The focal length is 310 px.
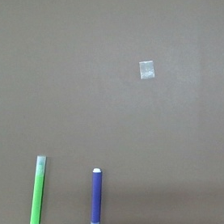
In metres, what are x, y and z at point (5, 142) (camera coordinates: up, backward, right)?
(-0.058, -0.597, -0.195)

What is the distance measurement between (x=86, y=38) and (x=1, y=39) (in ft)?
0.517

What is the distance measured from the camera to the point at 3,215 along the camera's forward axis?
592 mm

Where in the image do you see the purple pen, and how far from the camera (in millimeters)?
(96,205), 559 millimeters

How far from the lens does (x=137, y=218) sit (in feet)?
1.805

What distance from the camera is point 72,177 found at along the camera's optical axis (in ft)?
1.881

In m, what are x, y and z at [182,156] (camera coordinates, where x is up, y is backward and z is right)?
(-0.079, -0.542, 0.125)

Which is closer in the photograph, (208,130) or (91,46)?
(208,130)

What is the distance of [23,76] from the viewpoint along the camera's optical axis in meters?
0.596

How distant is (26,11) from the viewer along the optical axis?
0.600 m

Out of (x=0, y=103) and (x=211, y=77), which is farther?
(x=0, y=103)

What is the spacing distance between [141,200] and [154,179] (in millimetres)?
44

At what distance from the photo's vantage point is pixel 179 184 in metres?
0.541

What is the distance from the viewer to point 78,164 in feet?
1.879

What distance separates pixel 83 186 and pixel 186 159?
0.192 meters

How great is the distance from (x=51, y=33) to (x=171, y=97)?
244 mm

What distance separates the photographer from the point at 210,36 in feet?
1.783
